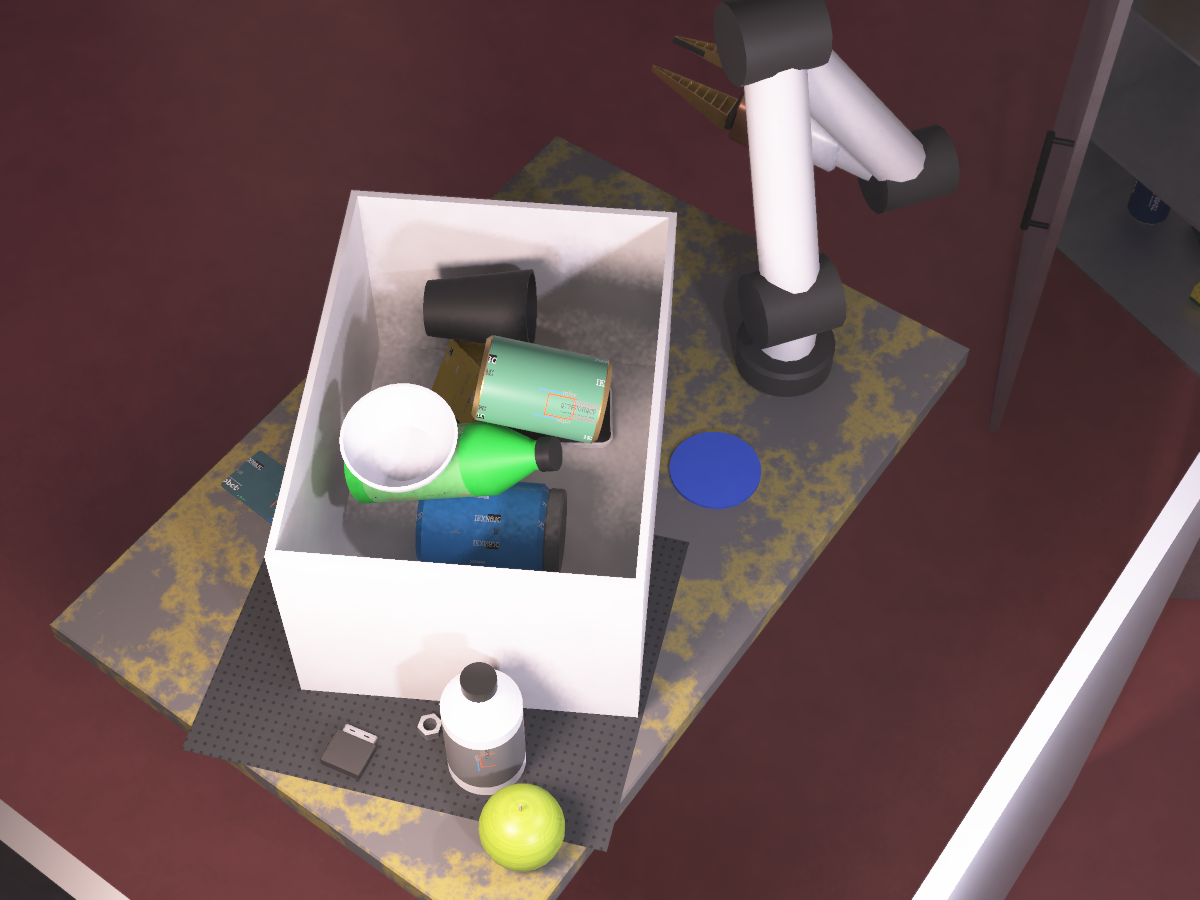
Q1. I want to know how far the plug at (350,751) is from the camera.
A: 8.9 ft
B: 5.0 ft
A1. B

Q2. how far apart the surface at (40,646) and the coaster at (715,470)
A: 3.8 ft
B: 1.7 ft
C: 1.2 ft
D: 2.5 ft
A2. A

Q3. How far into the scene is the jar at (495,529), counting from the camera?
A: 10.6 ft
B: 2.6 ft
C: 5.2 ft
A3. C

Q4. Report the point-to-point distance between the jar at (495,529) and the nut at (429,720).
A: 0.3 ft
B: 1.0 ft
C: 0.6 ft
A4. C

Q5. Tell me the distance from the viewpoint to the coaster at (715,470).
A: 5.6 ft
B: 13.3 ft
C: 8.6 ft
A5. A

